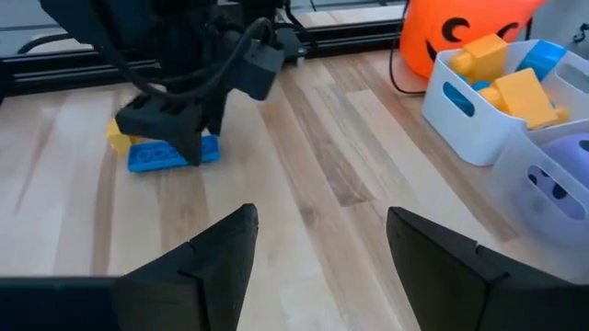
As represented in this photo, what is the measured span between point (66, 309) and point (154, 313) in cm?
1.1

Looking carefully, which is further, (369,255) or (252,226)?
(369,255)

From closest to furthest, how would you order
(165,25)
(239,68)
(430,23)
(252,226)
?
(252,226) < (165,25) < (239,68) < (430,23)

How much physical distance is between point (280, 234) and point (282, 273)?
0.038 metres

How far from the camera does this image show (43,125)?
36.5 cm

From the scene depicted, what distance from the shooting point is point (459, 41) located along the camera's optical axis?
0.404 metres

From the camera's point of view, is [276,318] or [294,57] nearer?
[276,318]

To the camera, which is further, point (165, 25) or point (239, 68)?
point (239, 68)

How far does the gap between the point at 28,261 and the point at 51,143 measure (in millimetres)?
151

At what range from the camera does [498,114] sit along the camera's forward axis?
0.303 metres

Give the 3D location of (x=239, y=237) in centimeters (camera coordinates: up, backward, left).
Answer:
(-2.0, -8.3, 1.5)

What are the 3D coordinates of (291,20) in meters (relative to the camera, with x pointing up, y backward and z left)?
(0.233, -0.477, 0.006)

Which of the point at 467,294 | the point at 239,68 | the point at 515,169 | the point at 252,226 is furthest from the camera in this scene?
the point at 515,169

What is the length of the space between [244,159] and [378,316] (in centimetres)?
21.0

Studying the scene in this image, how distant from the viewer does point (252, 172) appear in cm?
33.6

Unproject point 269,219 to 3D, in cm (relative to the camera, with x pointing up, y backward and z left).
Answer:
(-5.2, -29.7, 2.5)

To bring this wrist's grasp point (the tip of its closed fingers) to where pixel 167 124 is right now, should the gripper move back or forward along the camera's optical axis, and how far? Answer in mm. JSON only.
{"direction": "forward", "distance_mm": 125}

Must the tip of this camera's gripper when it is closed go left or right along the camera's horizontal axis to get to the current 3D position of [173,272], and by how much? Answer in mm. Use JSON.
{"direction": "left", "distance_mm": 35}

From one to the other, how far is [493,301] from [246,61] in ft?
0.792

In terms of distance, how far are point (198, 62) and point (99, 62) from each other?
0.287m

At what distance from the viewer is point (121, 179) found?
1.045ft

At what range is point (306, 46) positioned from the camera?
489 mm

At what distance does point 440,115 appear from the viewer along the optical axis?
1.268 feet

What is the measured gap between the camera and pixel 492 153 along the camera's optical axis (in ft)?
1.111

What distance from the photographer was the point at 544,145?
292mm

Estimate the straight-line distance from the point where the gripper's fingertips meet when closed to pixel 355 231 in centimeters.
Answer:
19.6

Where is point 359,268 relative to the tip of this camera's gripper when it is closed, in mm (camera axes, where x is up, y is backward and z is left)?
(-73, -160, -47)
